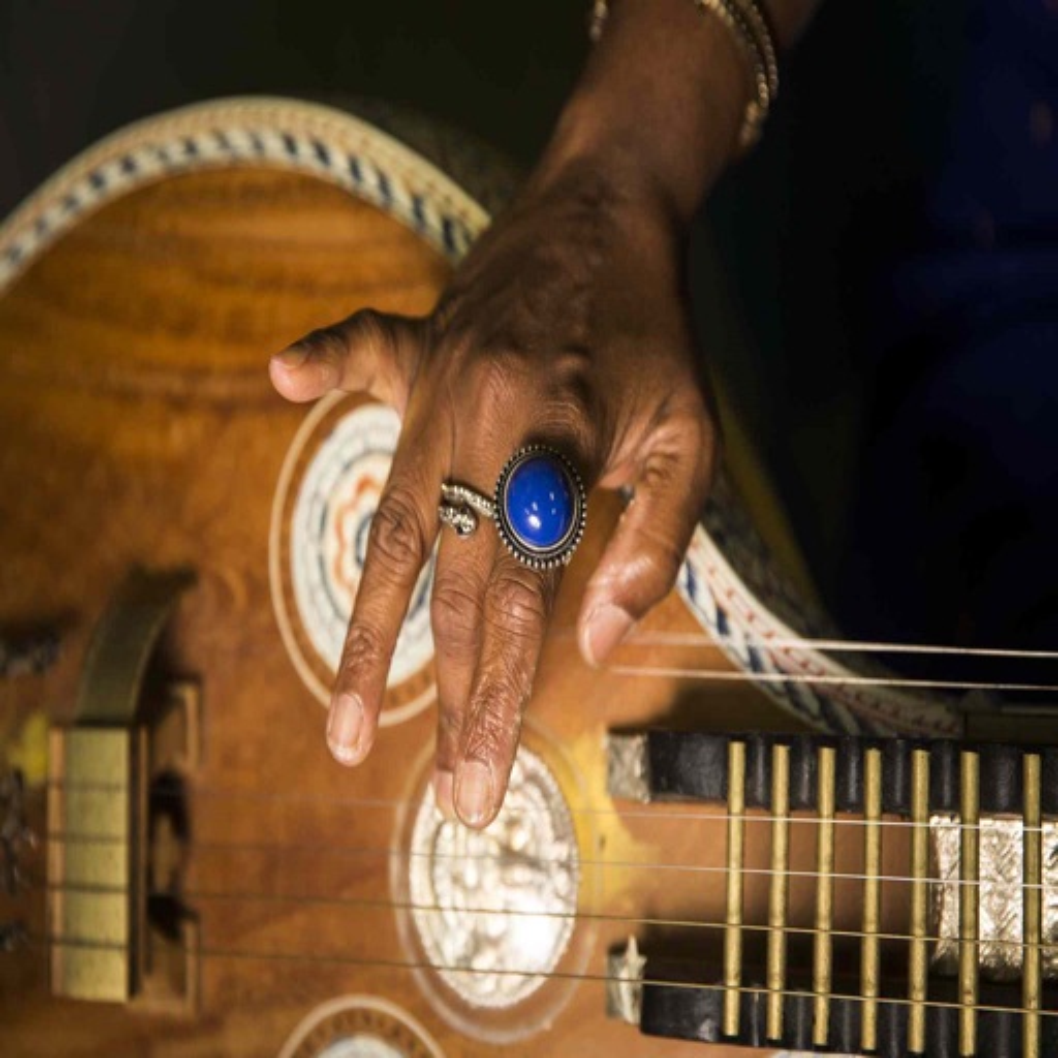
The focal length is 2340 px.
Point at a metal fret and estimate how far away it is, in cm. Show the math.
Pixel: (825, 895)
Edge pixels: (821, 1046), (827, 747)
Span in pixels = √((827 − 821)² + (1046 − 747)²) = 299 px
Actual span ≈ 8.4 cm
Distance = focal length × actual span ÷ span in pixels = 2340 × 8.4 ÷ 299 = 65.7 cm
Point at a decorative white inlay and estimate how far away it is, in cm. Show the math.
Pixel: (496, 889)
Edge pixels: (472, 1005), (527, 751)
Span in pixels = √((527 − 472)² + (1005 − 751)²) = 260 px
Actual span ≈ 8.0 cm
Distance = focal length × actual span ÷ span in pixels = 2340 × 8.0 ÷ 260 = 72.0 cm
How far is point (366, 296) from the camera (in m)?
0.773
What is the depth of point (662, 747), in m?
0.688
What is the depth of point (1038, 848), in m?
0.642
